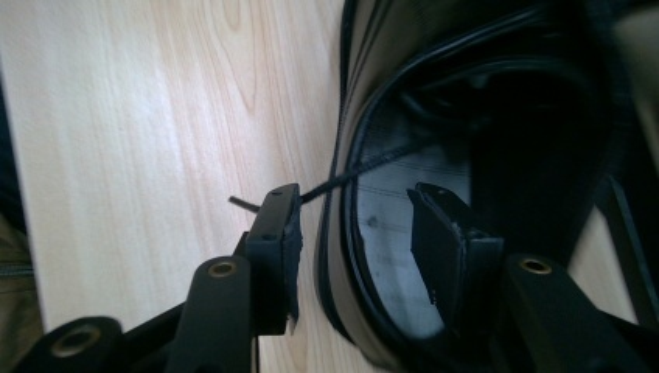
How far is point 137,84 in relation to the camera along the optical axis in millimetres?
186

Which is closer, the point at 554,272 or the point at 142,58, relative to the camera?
the point at 554,272

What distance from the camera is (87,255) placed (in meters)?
0.177

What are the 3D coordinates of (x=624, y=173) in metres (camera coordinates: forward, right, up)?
(0.185, 0.163, 0.007)

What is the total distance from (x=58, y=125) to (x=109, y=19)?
6.5 cm

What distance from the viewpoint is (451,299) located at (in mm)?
75

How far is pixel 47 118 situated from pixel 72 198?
1.81 inches

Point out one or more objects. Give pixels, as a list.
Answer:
- thin black lace (358, 173)

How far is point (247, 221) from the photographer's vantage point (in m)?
0.182

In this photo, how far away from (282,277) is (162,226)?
13.3 cm

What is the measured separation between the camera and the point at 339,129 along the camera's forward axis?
0.614ft

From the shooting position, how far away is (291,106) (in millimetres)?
189

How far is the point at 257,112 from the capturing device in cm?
18.7

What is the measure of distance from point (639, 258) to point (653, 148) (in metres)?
0.061

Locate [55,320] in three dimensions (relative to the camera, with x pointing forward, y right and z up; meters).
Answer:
(0.174, -0.142, -0.070)

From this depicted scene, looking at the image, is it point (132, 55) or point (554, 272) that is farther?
point (132, 55)

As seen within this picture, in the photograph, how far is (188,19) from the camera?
190 millimetres
